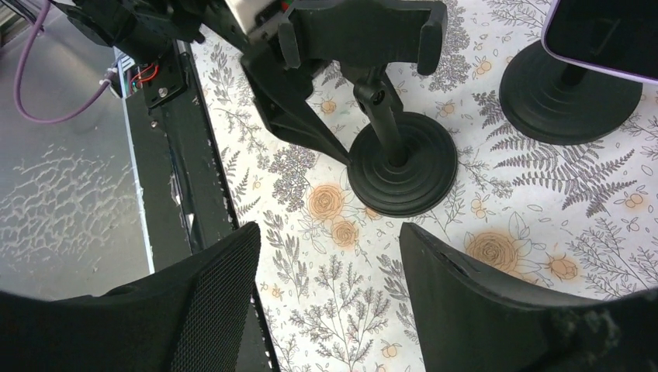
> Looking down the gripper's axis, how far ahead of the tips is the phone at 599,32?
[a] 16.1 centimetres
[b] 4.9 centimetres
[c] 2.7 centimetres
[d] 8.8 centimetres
d
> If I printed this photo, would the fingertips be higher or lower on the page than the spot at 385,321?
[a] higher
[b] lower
a
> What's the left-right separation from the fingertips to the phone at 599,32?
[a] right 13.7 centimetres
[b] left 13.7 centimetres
a
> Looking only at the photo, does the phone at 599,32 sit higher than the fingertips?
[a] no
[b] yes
b
